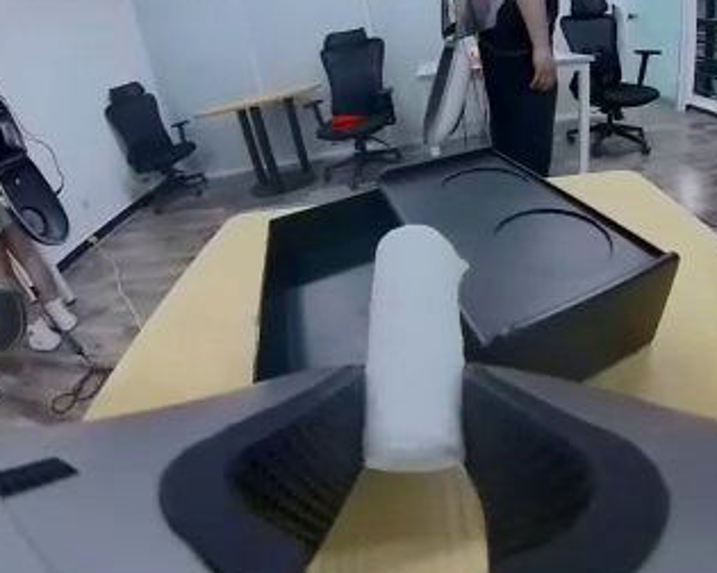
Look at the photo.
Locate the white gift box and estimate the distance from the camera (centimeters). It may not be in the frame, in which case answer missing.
missing
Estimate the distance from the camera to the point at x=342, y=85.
230.2 centimetres.
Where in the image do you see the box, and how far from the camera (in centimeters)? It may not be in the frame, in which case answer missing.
x=547, y=278, 18.2 centimetres
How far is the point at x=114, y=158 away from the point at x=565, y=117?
413.1 centimetres.
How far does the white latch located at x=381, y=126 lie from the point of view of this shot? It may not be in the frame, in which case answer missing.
missing
